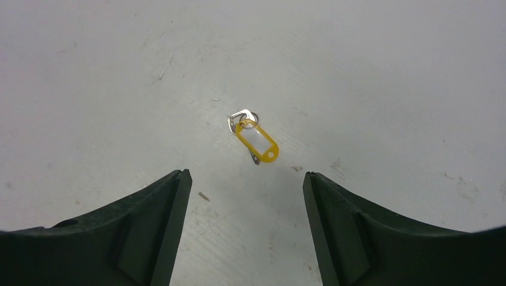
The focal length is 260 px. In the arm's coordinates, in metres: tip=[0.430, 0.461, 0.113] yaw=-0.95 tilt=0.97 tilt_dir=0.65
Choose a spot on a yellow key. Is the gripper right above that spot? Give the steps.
Yellow key: at (252, 135)
Spot straight below the gripper: (251, 171)
Error right in the image ~ 0.000 m
Error up in the image ~ 0.034 m
Image right, in the arm's axes = (cos(yaw), sin(yaw)) = (cos(-0.95), sin(-0.95)) = (0.582, -0.813)
Image up, in the arm's axes = (-sin(yaw), cos(yaw)) = (0.813, 0.582)
Move = error right * image right + error up * image up = 0.000 * (0.582, -0.813) + 0.034 * (0.813, 0.582) = (0.028, 0.020) m
Target = tip + move = (0.430, 0.461) + (0.028, 0.020) = (0.458, 0.481) m
Length of the move = sqrt(0.028**2 + 0.020**2) = 0.034 m
Lined up (within 0.02 m)? 0.034 >= 0.02, so no
